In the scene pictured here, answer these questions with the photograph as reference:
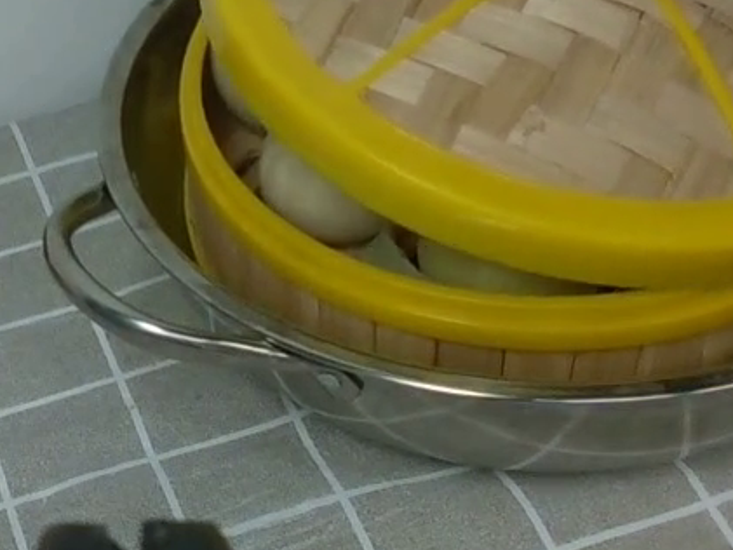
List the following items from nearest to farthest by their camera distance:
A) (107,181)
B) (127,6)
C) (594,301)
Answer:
(594,301) < (107,181) < (127,6)

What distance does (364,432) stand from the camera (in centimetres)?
46.8

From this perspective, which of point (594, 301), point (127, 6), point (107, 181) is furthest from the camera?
point (127, 6)

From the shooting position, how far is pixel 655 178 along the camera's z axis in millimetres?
434

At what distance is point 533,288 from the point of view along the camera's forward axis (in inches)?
17.33

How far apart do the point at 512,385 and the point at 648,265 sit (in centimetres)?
4.6

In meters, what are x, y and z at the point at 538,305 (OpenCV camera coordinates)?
(0.045, 0.008, 0.430)

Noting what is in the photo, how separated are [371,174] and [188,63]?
10.6 cm

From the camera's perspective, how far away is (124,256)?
0.550m

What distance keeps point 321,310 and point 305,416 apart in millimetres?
57

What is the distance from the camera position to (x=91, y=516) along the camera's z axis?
46.5cm

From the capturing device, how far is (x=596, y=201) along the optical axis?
1.383 ft

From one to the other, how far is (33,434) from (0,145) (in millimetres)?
156

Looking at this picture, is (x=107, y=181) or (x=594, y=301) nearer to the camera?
(x=594, y=301)

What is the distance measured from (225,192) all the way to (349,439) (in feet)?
0.286

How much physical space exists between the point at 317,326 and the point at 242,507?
0.201ft

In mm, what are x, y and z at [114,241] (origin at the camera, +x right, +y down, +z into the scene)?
(-89, -12, 556)

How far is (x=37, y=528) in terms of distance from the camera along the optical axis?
0.462 m

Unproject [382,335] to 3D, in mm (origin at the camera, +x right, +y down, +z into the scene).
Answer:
(4, 17, 443)

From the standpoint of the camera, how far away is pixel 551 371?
44.0cm

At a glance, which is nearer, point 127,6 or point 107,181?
point 107,181

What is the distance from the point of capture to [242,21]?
1.444 feet
